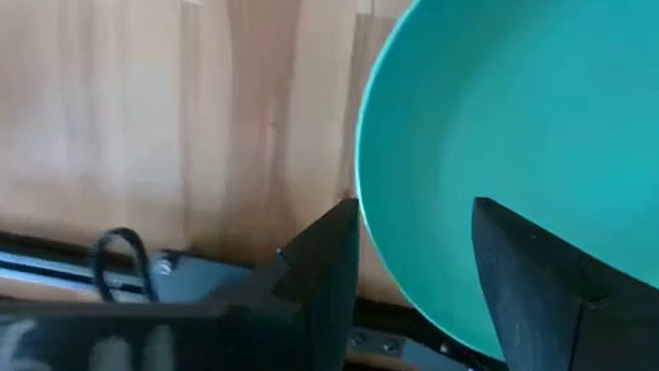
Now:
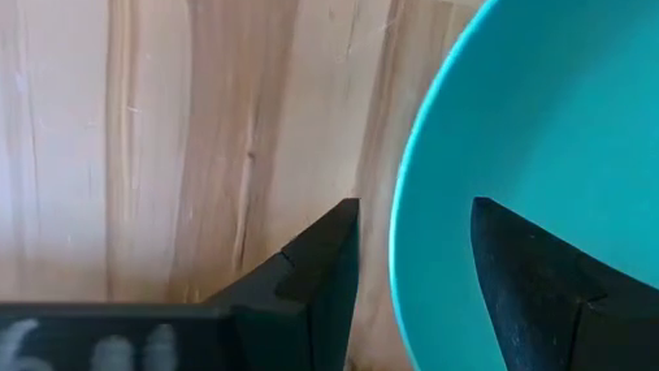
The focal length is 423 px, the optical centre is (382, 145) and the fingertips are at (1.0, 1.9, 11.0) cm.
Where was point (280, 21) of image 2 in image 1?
[287, 39]
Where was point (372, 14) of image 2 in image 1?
[344, 30]
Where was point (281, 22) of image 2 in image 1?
[288, 40]
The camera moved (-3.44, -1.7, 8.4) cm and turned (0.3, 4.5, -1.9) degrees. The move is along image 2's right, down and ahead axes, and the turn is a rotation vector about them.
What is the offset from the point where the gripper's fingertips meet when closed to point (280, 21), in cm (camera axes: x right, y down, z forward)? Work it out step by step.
In image 1: (287, 39)
Lens distortion: small
Without the rotation = (287, 39) rotated by (-0.3, -4.5, 1.9) degrees = (255, 35)
Shift in x = 255 - 280 = -25 px
Pixels from centre = 255 - 382 = -127 px
Depth = (focal length * move right - pixels from centre * move ahead) / shift = (423 * (-3.44) - (-127) * 8.4) / (-25) = (-1455.12 - (-1066.8)) / (-25) = -388.32 / (-25) = 15.5 cm
Right of the camera = (x - centre x) * depth / focal length = (280 - 382) * 15.5 / 423 = -3.7 cm
Down from the camera = (y - centre y) * depth / focal length = (21 - 145) * 15.5 / 423 = -4.5 cm
Offset = (right, down, depth) - fingertips = (-3.7, -4.5, 15.5) - (1.0, 1.9, 11.0) = (-4.7, -6.4, 4.5) cm
If I closed now, would that point be between the fingertips? no
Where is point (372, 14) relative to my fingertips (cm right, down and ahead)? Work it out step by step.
In image 1: (344, 30)
Lens distortion: small
Without the rotation = (344, 30) rotated by (-0.3, -4.5, 1.9) degrees = (314, 29)
Shift in x = 314 - 372 = -58 px
Pixels from centre = 314 - 382 = -68 px
Depth = (focal length * move right - pixels from centre * move ahead) / shift = (423 * (-3.44) - (-68) * 8.4) / (-58) = (-1455.12 - (-571.2)) / (-58) = -883.92 / (-58) = 15.2 cm
Right of the camera = (x - centre x) * depth / focal length = (372 - 382) * 15.2 / 423 = -0.4 cm
Down from the camera = (y - centre y) * depth / focal length = (14 - 145) * 15.2 / 423 = -4.7 cm
Offset = (right, down, depth) - fingertips = (-0.4, -4.7, 15.2) - (1.0, 1.9, 11.0) = (-1.4, -6.6, 4.2) cm
If I closed now, would that point be between the fingertips? no
